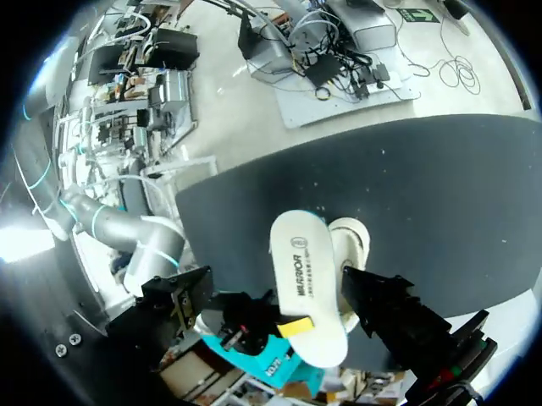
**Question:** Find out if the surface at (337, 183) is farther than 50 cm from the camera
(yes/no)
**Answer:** no

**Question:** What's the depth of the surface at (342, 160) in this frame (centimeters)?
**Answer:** 25.8 cm

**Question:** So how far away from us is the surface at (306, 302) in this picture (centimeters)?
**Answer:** 17.4 cm

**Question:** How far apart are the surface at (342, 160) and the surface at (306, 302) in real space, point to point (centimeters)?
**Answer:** 20.8 cm

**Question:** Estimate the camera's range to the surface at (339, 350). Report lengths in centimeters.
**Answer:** 16.8 cm

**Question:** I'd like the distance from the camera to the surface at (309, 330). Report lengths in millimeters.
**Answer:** 181 mm

